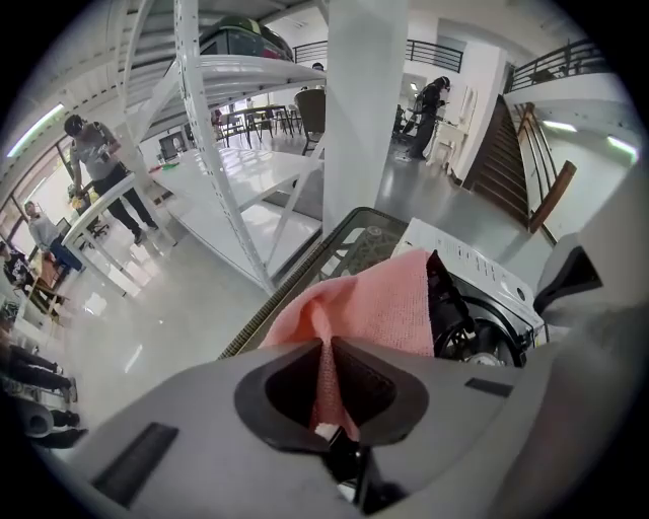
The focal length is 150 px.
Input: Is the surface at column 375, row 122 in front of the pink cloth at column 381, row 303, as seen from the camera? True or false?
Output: False.
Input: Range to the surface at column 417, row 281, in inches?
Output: 5.0 inches.
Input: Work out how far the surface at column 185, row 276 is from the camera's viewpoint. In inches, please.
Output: 37.3 inches.
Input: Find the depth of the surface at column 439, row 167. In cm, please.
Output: 216.7 centimetres.
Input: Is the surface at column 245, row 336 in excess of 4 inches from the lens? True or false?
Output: True.
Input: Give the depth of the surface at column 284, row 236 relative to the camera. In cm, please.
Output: 94.8 centimetres.
